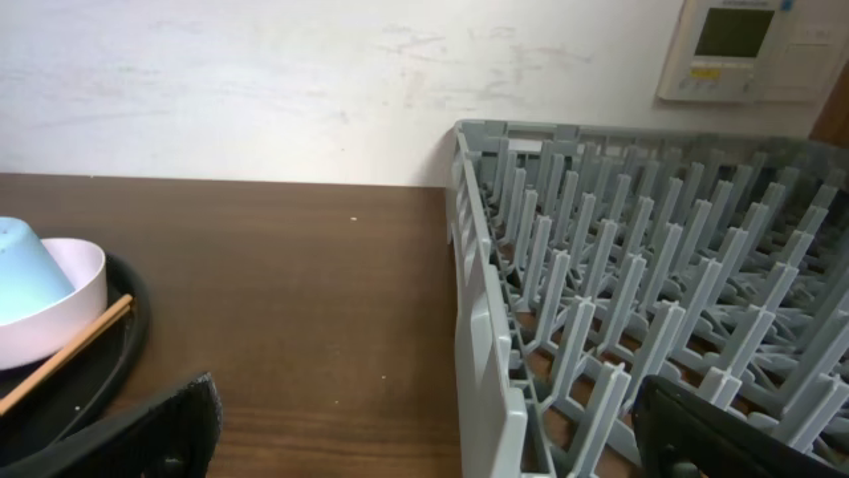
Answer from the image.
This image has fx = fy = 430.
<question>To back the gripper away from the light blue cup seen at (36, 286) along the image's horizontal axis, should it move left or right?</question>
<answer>right</answer>
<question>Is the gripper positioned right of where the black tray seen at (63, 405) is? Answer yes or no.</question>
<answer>yes</answer>
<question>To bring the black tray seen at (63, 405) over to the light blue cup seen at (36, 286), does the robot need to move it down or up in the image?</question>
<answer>up</answer>
